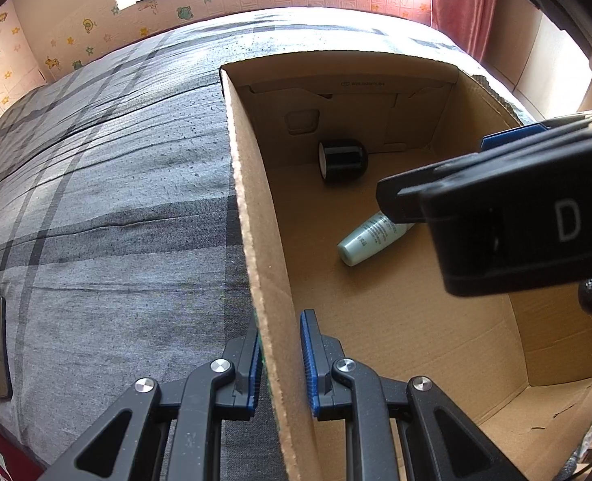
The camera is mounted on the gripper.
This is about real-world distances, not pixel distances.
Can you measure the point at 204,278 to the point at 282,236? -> 7.0 centimeters
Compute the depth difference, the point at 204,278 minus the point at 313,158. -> -4.8 centimeters
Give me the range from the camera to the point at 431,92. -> 18.1 centimeters
